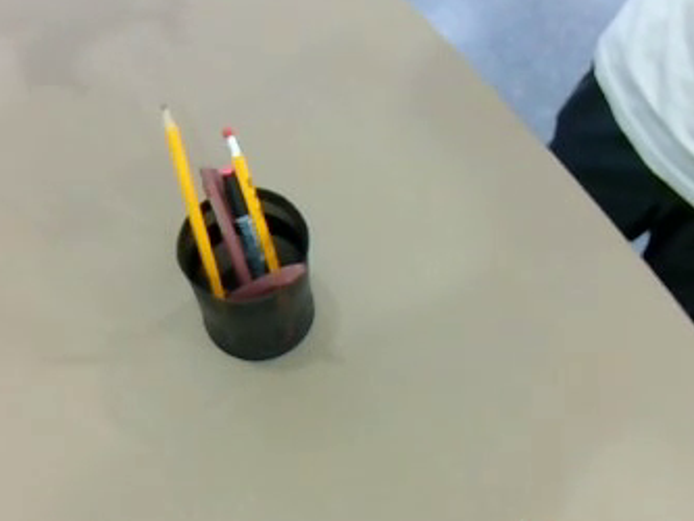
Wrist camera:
Which would the camera see as farther away: the spot at <595, 290> or the spot at <96, 38>?
A: the spot at <595, 290>
B: the spot at <96, 38>
Answer: B
For my depth test, please say which of the spot at <584, 478> and the spot at <665, 71> is the farther object.
A: the spot at <665, 71>
B: the spot at <584, 478>
Answer: A
distance camera the spot at <15, 199>
A: 282.6 centimetres
B: 614.2 centimetres
C: 59.9 centimetres
D: 130.1 centimetres
Answer: C
For the log: distance between the spot at <584, 478> and the spot at <655, 138>?
A: 75.0 centimetres
B: 39.0 centimetres
Answer: B
Which one is more distant from the lens: the spot at <626, 480> or the spot at <655, 138>?
A: the spot at <626, 480>
B: the spot at <655, 138>
Answer: B
